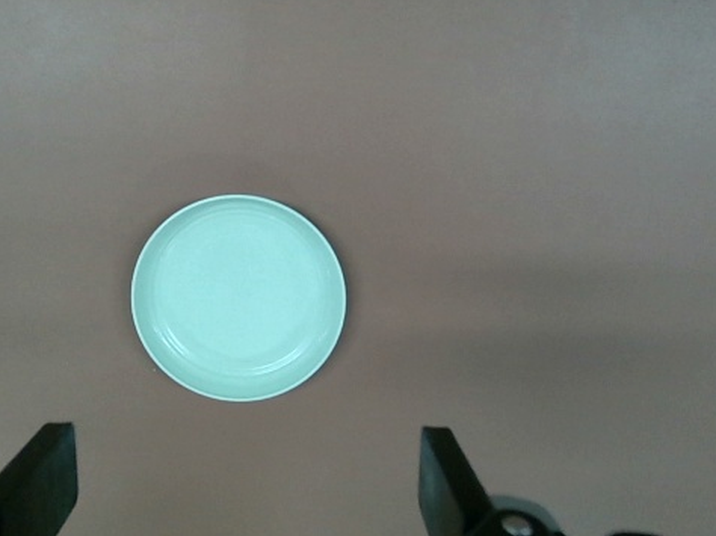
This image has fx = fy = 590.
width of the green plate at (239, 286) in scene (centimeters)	20
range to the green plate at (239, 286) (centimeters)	56
